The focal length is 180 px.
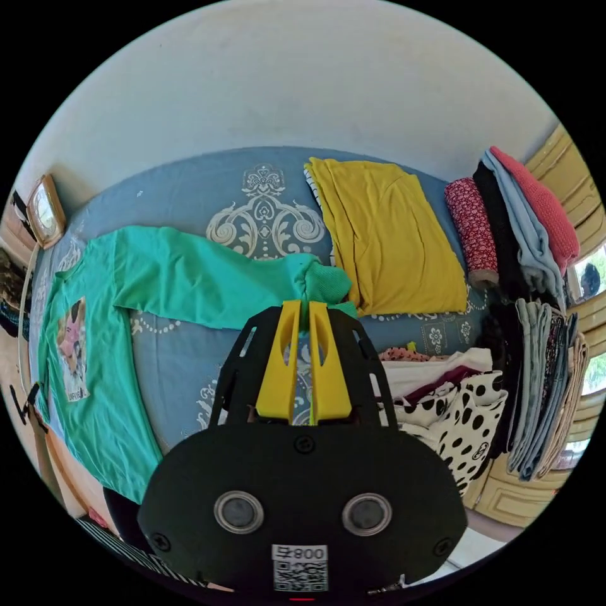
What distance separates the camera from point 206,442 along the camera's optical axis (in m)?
0.041

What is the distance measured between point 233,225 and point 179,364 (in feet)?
0.888

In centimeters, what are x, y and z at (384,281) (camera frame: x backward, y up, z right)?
(-25.1, 4.2, 12.1)

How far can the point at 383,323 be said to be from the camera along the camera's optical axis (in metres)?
0.289

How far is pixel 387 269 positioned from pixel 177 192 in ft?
1.614

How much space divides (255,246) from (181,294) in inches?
6.04

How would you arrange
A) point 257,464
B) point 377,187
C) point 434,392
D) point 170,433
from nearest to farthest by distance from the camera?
point 257,464
point 434,392
point 170,433
point 377,187

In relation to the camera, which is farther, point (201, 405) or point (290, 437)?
point (201, 405)

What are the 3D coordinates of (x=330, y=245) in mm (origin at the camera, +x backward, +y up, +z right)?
(-315, 119, 47)

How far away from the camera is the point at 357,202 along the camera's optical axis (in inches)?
11.19

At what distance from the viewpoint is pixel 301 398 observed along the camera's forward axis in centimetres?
25.0

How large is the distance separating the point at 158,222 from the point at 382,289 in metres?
0.476

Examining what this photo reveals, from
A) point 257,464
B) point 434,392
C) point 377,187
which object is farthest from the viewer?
point 377,187

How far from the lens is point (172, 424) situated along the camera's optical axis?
0.211 m

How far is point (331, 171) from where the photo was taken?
0.304 metres

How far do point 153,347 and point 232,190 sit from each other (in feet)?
1.168

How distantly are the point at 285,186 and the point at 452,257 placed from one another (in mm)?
407

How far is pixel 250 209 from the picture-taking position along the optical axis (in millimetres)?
316

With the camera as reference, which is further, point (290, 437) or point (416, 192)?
point (416, 192)

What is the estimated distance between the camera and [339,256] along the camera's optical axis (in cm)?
25.3

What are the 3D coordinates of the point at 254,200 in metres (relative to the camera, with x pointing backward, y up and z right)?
(-0.321, 0.227, -0.106)

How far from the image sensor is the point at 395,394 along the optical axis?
0.202 meters

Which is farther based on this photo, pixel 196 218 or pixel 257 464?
pixel 196 218
